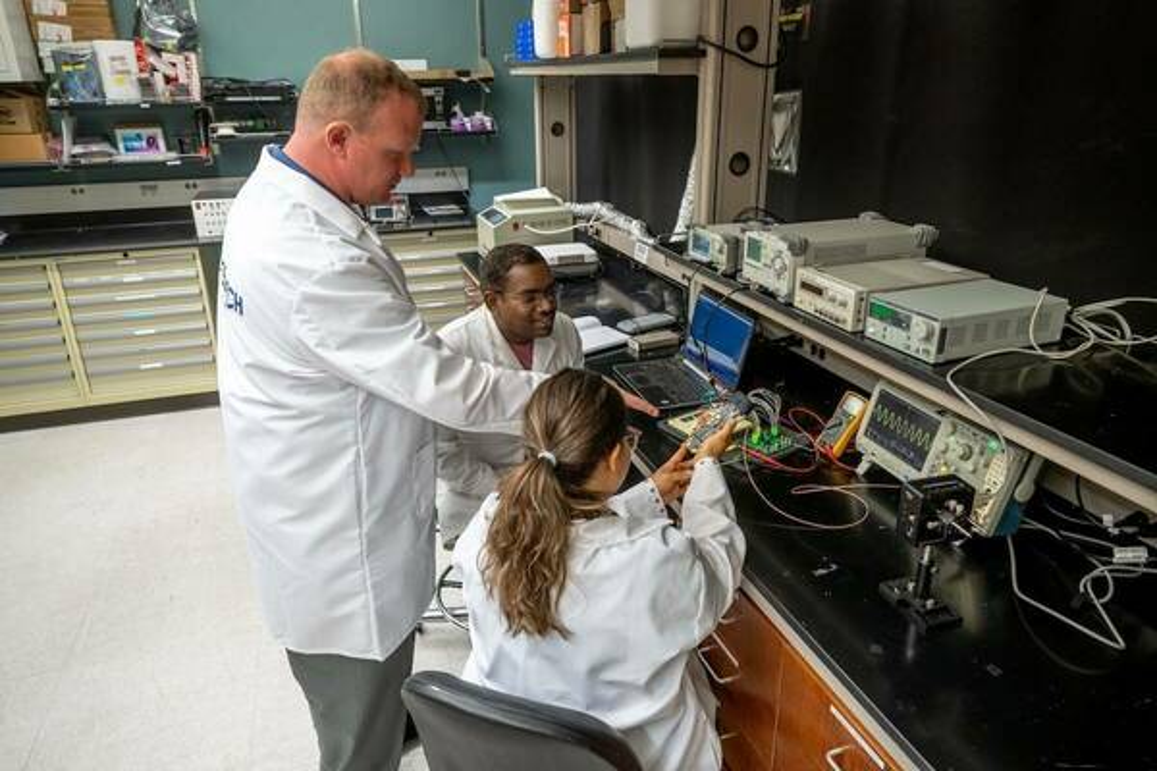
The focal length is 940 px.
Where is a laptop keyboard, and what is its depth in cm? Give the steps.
Location: (668, 384)
Edge pixels: (619, 369), (714, 396)
Size in pixels = √((714 - 619)² + (396 - 369)²) = 99 px
True size ≈ 22.6 cm
Depth = focal length × true size / size in pixels = 940 × 22.6 / 99 = 214.6 cm
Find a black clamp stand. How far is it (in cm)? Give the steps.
Location: (926, 532)
Edge pixels: (916, 627), (938, 477)
Size in pixels = √((938 - 916)² + (627 - 477)²) = 152 px
True size ≈ 22.4 cm
Depth = focal length × true size / size in pixels = 940 × 22.4 / 152 = 138.5 cm
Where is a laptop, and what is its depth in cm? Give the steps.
Location: (695, 359)
Edge pixels: (643, 398), (751, 319)
Size in pixels = √((751 - 643)² + (398 - 319)²) = 134 px
True size ≈ 30.9 cm
Depth = focal length × true size / size in pixels = 940 × 30.9 / 134 = 216.8 cm
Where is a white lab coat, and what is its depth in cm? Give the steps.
Location: (338, 415)
Edge pixels: (299, 172), (369, 658)
Size in pixels = √((369 - 299)² + (658 - 172)²) = 491 px
True size ≈ 80.4 cm
Depth = focal length × true size / size in pixels = 940 × 80.4 / 491 = 153.9 cm
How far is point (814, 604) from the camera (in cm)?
141.2
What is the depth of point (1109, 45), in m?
1.518
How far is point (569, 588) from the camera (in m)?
1.277
